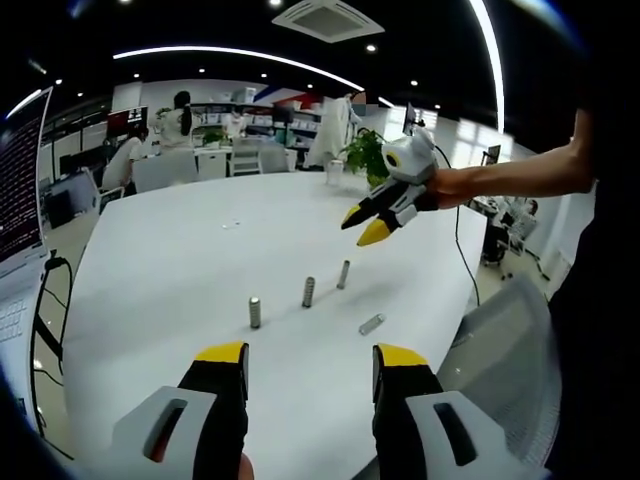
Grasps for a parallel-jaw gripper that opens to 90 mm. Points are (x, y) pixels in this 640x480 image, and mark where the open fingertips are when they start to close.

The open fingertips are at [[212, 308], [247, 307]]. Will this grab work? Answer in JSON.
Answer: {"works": false, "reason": "finger_hits_object"}

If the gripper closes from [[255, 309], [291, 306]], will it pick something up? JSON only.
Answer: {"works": false, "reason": "finger_hits_object"}

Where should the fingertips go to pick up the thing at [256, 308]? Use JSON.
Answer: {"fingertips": [[238, 326], [271, 305]]}

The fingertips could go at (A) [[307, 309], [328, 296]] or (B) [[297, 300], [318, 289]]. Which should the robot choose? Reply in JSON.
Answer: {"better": "B", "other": "misses"}

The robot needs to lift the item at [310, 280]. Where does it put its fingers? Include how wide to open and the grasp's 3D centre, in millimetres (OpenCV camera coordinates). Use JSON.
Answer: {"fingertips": [[299, 287], [317, 301]], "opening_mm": 41, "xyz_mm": [-10, 70, 328]}

